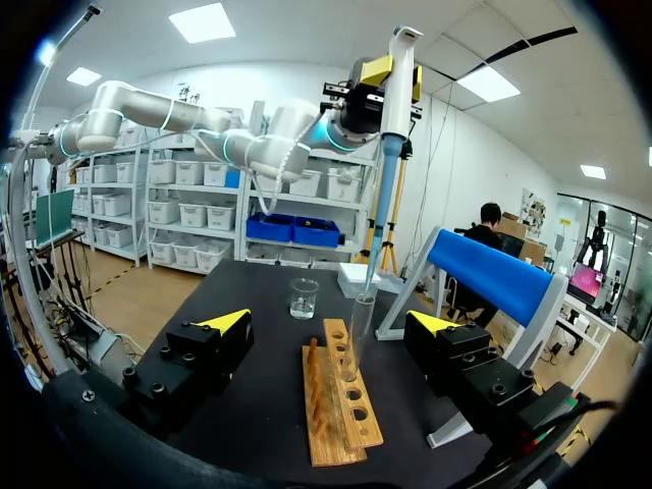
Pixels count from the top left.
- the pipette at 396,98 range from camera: 5.8 inches.
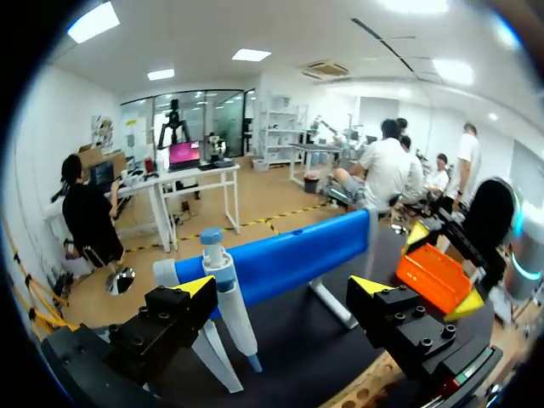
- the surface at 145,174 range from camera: 49.7 inches.
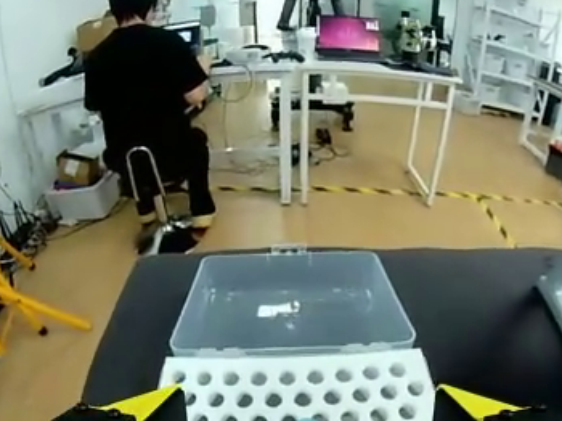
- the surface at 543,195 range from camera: 77.6 inches.
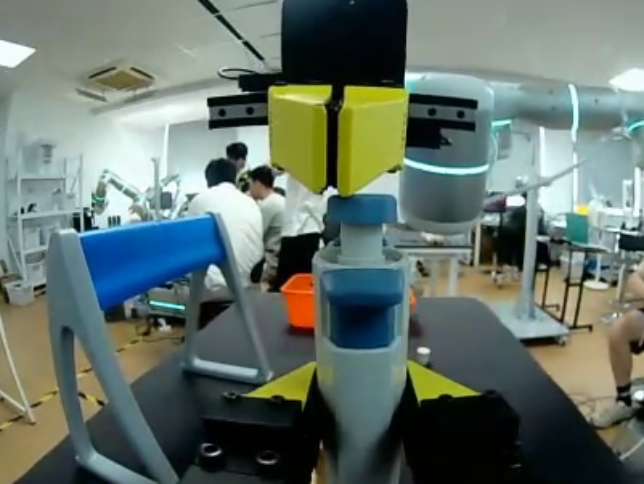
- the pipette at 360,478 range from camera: 3.8 inches.
